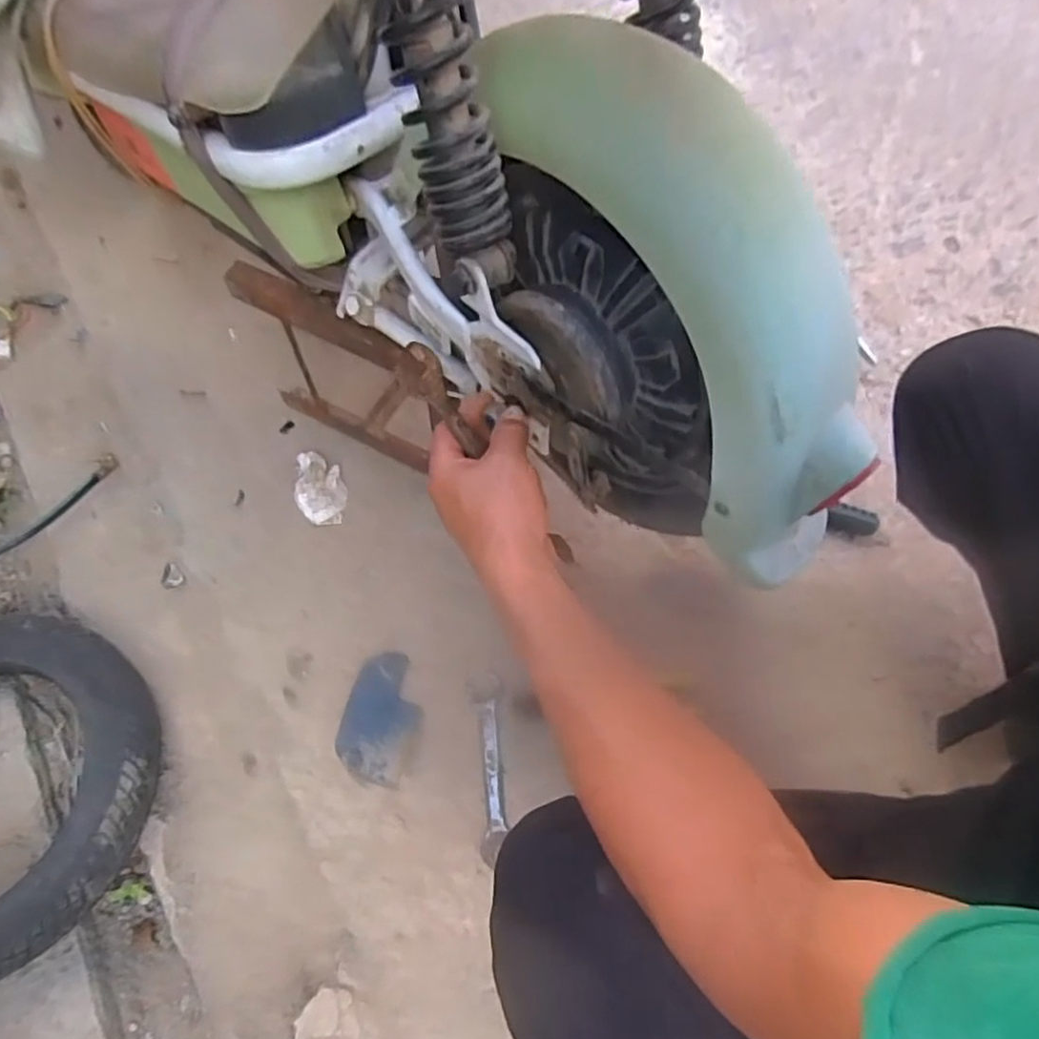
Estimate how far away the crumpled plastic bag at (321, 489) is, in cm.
82.1
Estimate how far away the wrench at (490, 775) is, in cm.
68.2
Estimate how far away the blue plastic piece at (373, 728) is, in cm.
72.1
